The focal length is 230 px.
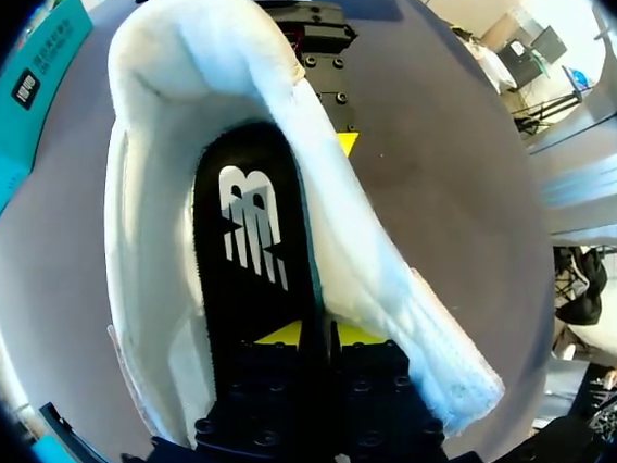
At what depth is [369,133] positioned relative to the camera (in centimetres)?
15.8

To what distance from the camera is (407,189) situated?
0.510 ft

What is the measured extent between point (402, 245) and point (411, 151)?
0.07m

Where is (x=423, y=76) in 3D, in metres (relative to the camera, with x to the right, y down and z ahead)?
(0.117, -0.162, 0.177)

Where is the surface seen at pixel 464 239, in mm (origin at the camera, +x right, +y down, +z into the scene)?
(127, 7, 157)

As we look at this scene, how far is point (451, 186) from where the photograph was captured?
0.530 ft

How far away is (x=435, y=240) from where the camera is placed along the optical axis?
153 mm

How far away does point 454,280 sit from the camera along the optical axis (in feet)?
0.50

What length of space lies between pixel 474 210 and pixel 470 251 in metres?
0.04

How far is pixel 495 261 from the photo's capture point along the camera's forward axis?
0.524 ft

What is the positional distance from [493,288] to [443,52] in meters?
0.29

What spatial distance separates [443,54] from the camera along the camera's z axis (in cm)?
19.1

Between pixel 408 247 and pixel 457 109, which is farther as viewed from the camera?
pixel 457 109

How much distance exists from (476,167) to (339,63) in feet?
0.54

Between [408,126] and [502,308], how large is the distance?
0.20 m

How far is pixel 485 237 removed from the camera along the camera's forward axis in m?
0.16

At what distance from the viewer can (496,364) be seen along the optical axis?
0.15 m

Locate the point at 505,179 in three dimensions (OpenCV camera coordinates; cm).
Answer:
(21.1, -5.6, 17.5)

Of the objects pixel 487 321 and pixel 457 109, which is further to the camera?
pixel 457 109
